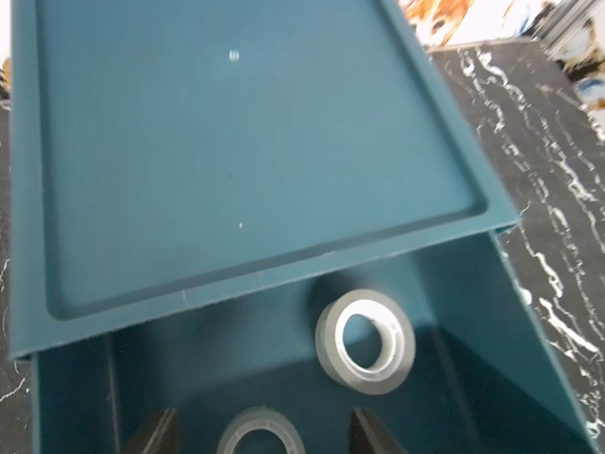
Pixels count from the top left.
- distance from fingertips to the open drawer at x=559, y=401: 11.3 centimeters
